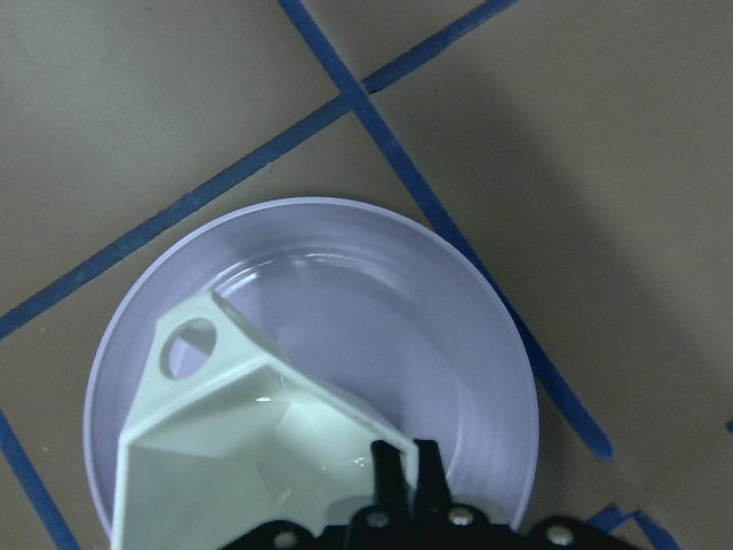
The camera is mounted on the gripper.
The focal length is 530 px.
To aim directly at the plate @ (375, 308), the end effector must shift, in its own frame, up.
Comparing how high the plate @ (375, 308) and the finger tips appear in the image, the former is higher.
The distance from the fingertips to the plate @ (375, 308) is 10.3 centimetres.
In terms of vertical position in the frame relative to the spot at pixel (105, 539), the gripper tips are further up.
